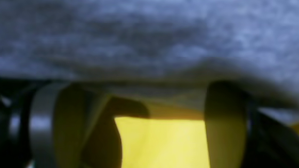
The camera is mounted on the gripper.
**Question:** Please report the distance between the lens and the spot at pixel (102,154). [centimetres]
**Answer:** The spot at pixel (102,154) sits about 12.9 cm away.

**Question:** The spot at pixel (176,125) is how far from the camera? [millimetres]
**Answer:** I'd say 132 mm.

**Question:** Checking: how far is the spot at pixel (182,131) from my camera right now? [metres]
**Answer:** 0.131 m from the camera.

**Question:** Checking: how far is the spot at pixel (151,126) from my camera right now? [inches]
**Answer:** Estimated at 5.2 in.

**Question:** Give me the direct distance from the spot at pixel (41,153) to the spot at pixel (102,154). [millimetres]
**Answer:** Around 52 mm.

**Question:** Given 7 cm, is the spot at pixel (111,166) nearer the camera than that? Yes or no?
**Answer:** No

